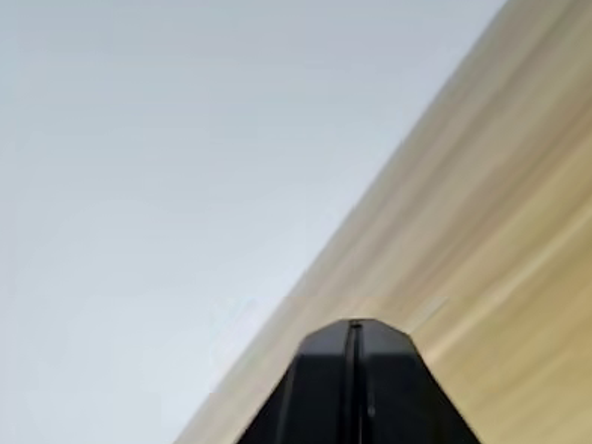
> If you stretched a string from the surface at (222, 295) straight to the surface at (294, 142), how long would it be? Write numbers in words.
twenty-four centimetres
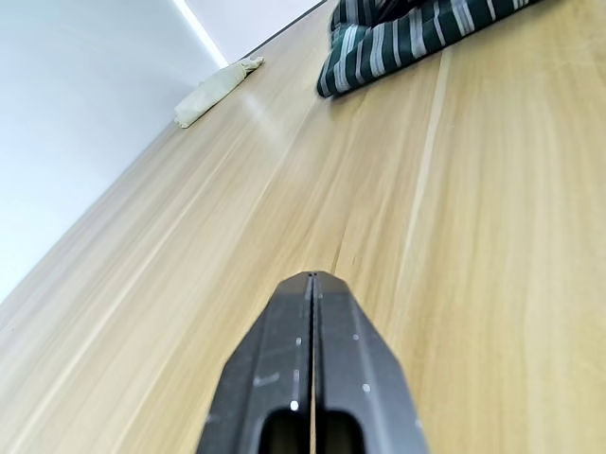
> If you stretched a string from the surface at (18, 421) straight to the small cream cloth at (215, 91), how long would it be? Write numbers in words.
sixty-two centimetres
